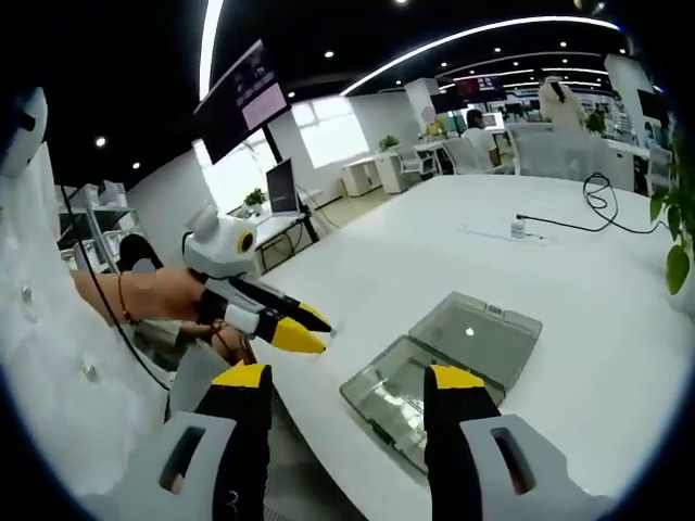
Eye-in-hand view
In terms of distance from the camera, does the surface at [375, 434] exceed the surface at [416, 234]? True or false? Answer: False.
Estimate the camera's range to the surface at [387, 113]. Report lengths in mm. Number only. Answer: 5322
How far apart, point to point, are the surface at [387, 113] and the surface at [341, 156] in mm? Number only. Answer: 2032
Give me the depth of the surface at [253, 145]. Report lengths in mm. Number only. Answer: 4161
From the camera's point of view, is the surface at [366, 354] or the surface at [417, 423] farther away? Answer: surface at [366, 354]
